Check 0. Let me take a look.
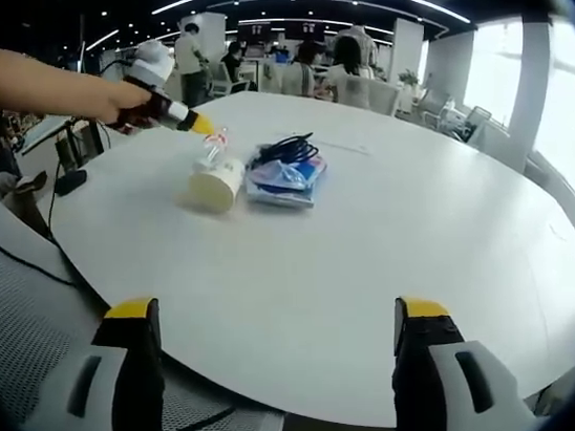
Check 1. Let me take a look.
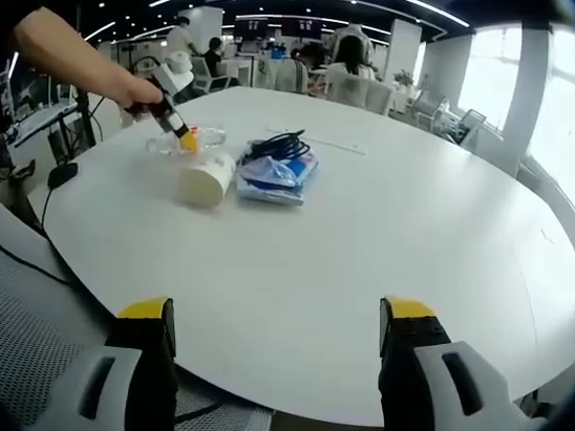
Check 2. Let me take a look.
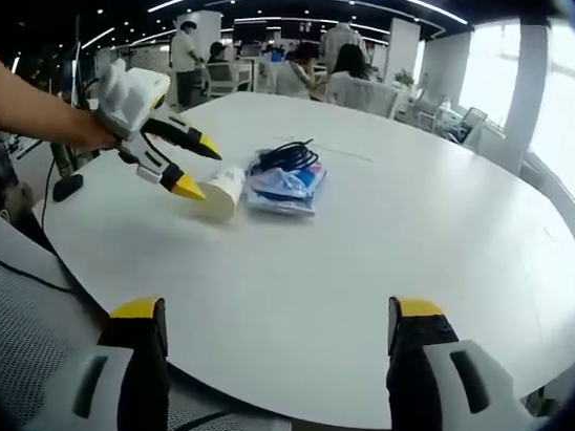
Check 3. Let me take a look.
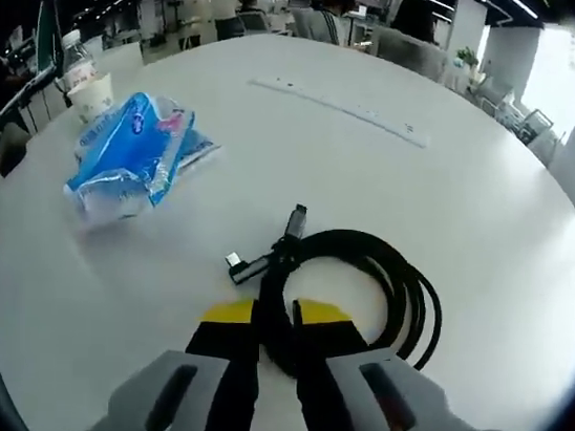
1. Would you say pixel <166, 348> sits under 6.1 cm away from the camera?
no
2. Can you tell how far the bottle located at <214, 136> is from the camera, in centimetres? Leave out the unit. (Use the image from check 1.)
44.0
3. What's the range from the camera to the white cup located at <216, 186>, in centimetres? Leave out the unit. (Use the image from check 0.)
30.3
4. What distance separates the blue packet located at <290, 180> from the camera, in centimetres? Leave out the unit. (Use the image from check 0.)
35.6
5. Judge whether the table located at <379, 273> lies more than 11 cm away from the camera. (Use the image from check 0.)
yes
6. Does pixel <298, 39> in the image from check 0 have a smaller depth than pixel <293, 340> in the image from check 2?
no
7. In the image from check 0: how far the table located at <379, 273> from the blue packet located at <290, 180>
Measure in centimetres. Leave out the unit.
19.8
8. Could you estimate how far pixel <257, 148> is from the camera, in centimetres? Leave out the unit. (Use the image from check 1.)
44.2
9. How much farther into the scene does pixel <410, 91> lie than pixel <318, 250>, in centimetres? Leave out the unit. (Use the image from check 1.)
216.0
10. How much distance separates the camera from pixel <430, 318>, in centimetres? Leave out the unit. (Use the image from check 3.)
11.9
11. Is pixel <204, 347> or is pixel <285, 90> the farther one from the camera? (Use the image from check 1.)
pixel <285, 90>
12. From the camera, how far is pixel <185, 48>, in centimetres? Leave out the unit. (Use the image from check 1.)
232.6
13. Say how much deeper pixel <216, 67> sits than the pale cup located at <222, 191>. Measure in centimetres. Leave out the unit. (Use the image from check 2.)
199.1
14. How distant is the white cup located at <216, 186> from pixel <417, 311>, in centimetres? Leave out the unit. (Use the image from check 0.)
28.5
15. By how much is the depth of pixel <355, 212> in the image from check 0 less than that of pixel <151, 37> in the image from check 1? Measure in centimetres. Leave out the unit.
298.2
